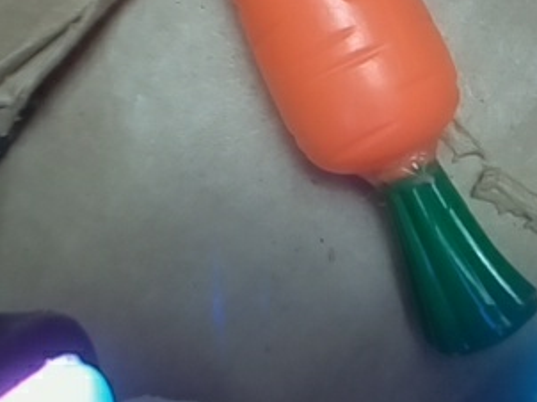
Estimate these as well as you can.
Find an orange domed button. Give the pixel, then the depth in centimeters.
Orange domed button not found
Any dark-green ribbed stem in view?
Yes
